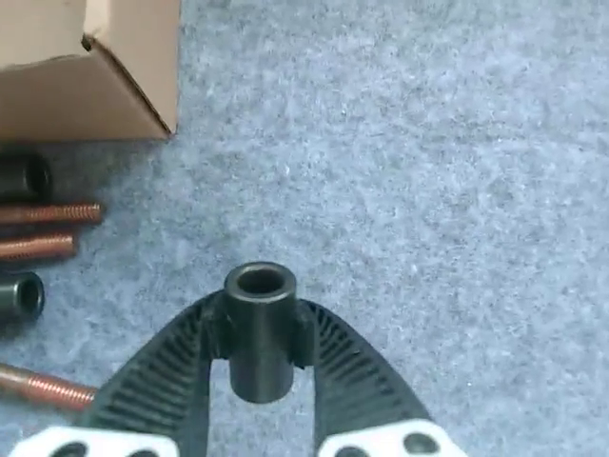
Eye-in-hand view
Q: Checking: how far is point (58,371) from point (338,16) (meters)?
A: 0.188 meters.
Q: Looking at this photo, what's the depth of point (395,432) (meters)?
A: 0.078 meters.
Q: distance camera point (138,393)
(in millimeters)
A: 86 millimeters.
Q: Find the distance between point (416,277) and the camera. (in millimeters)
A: 170 millimeters.
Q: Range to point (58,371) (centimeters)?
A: 16.7 centimeters.
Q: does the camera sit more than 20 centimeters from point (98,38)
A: No.
